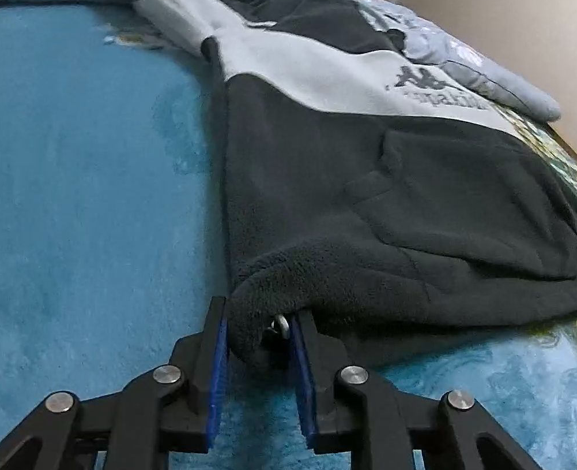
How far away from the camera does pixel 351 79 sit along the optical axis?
0.911 feet

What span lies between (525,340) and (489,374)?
0.181 ft

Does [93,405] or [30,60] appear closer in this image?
[93,405]

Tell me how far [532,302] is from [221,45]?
317 millimetres

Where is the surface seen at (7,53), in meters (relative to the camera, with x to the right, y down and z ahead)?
(-0.271, -0.174, 0.231)

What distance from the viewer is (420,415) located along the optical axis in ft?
0.231

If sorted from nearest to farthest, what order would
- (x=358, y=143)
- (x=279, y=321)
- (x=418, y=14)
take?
(x=279, y=321), (x=358, y=143), (x=418, y=14)

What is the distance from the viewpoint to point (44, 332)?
0.386 feet

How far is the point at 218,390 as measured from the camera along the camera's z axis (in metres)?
0.079

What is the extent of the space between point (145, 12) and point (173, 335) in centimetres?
34.9

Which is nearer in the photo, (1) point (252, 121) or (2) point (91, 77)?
(1) point (252, 121)

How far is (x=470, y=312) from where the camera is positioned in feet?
0.559

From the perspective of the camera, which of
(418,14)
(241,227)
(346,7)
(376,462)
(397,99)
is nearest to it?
(376,462)

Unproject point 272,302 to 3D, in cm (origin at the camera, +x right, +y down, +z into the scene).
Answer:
(-0.5, 2.2, 11.3)

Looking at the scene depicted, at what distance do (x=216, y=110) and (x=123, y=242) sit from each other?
0.130 metres

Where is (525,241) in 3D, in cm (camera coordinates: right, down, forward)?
(17.5, 0.8, 22.0)

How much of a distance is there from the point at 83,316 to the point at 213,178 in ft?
0.377

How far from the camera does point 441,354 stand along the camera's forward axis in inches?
6.88

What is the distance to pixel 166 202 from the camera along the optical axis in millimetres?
185

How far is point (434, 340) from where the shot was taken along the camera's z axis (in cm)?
16.8

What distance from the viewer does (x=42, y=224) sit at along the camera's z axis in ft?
0.486

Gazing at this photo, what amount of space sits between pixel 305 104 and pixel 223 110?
0.062 metres

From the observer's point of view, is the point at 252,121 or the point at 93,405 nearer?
the point at 93,405
